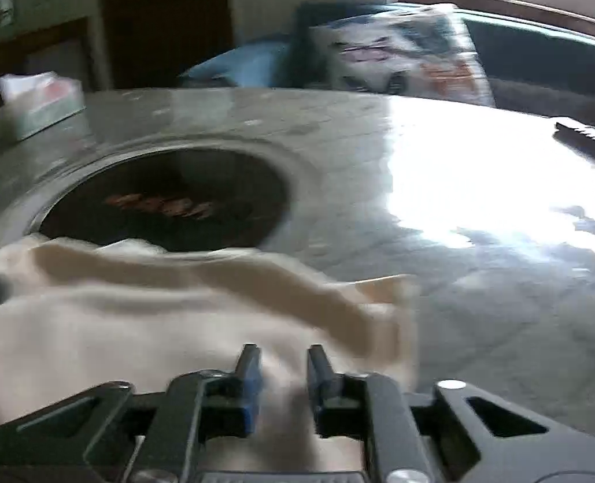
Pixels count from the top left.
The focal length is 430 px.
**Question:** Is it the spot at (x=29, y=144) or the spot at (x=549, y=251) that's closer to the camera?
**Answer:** the spot at (x=549, y=251)

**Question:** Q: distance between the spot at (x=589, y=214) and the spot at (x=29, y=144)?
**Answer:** 0.666 meters

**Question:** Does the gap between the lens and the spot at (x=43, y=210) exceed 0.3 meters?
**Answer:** yes

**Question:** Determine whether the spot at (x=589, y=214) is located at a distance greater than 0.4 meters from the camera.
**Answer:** no

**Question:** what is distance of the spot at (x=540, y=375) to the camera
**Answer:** 0.186 meters

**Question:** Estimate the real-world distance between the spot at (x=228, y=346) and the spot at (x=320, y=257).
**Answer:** 0.118 meters

